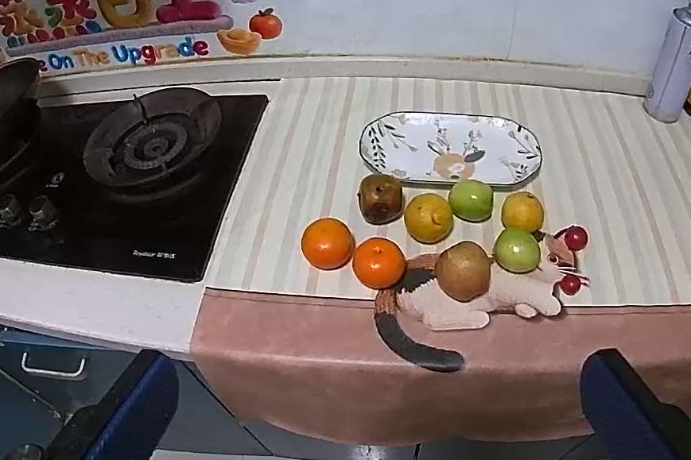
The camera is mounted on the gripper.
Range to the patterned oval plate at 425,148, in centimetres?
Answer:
75.6 centimetres
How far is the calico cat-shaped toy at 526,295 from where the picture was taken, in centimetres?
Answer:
58.6 centimetres
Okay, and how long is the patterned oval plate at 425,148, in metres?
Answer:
0.283 metres
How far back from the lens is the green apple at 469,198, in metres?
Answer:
0.636 metres
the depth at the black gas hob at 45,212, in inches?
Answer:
25.5 inches
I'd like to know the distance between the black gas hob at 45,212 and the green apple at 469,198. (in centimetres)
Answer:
64.9 centimetres
